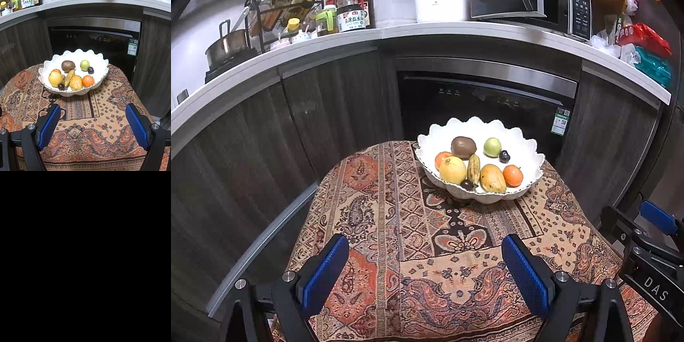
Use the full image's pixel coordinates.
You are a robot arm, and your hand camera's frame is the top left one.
[request] How far apart are the small banana @ (69, 77) and the brown kiwi @ (68, 66) in real space, point to point, in mm?
[reply] 69
[request] Compute the depth of the patterned cloth @ (91, 112) in camera coordinates. (in mm)
[reply] 323
[request] Tell me which of the green apple @ (85, 65) and the yellow round fruit @ (55, 79) is more distant from the lens.
[reply] green apple
[request] Edge to edge, how wide is the yellow round fruit @ (55, 79), in mm?
[reply] 55
[request] Does the mango @ (75, 82) or the white scalloped bowl @ (100, 60) sit farther from the camera?
[reply] white scalloped bowl
